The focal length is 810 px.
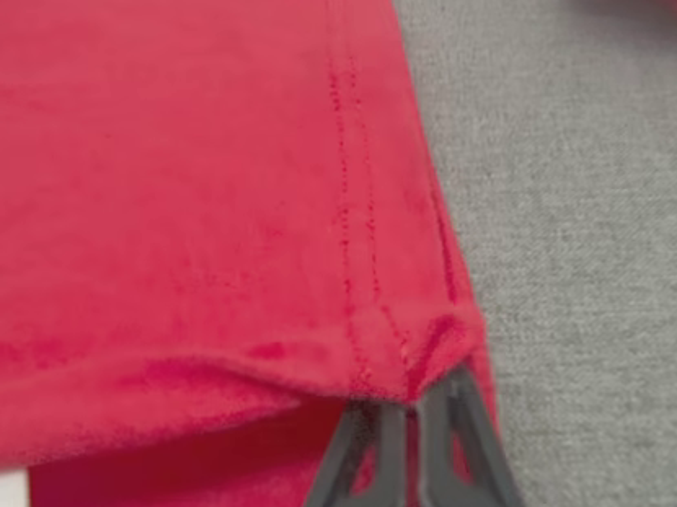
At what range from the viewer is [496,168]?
0.161 metres

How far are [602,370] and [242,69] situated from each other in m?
0.115

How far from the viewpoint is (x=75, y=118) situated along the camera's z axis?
0.612 ft

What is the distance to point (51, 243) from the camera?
0.510ft

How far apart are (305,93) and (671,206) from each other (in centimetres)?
8.2

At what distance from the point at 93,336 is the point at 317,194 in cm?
4.8

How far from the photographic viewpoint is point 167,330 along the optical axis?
0.135 m

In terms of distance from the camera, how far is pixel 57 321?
14.0 centimetres

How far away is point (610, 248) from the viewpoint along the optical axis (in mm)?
141

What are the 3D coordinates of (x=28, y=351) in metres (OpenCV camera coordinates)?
(-0.051, 0.016, 0.135)

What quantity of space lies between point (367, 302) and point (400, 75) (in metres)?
0.068

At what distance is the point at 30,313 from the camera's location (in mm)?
142

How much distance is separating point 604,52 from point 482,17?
0.036 meters

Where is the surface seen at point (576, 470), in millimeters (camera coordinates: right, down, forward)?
(33, 31, 111)

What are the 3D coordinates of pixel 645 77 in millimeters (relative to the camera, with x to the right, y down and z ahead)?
(68, -40, 181)

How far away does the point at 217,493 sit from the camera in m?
0.113

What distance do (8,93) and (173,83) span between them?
4.0 centimetres

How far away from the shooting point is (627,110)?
172 millimetres
